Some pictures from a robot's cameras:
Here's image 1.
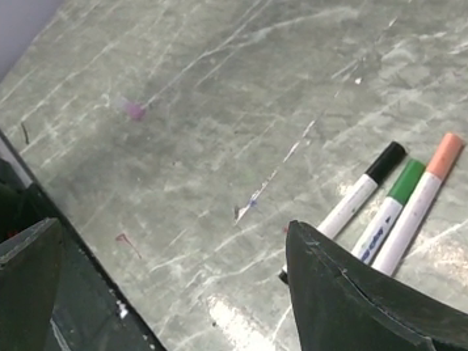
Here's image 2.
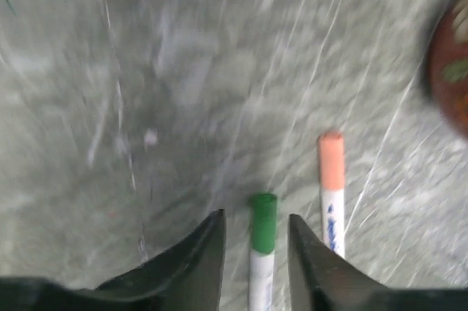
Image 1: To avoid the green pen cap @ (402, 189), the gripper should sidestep left.
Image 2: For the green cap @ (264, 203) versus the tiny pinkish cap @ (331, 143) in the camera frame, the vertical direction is down.
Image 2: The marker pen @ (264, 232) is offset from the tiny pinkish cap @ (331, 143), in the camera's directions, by 3.4 cm to the left, 4.5 cm down and 0.1 cm back.
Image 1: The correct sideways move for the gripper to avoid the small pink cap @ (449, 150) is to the left.
